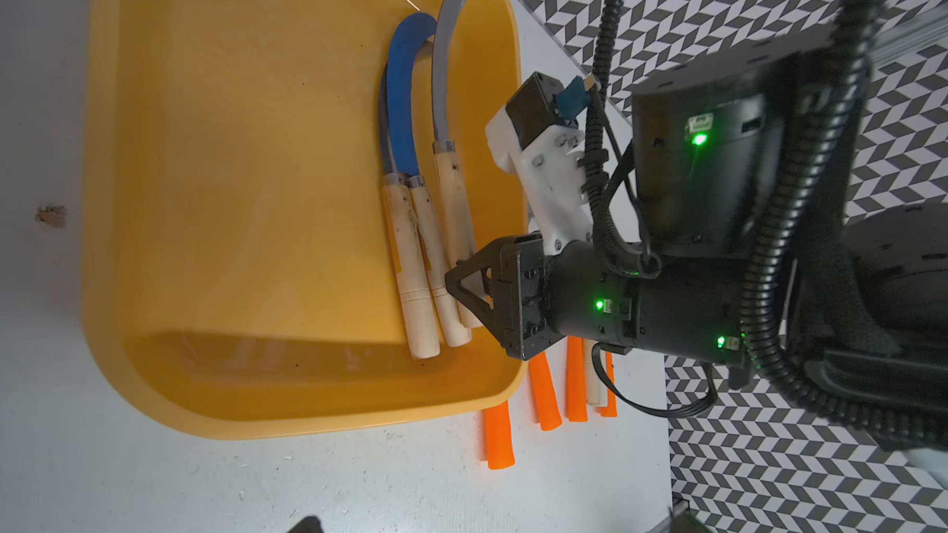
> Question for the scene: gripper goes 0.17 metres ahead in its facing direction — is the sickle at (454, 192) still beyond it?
yes
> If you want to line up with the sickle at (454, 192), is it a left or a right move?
Left.
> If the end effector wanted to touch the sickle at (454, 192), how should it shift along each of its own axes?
Left 0.011 metres, up 0.046 metres, forward 0.232 metres.
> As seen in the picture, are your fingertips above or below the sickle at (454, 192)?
Below.
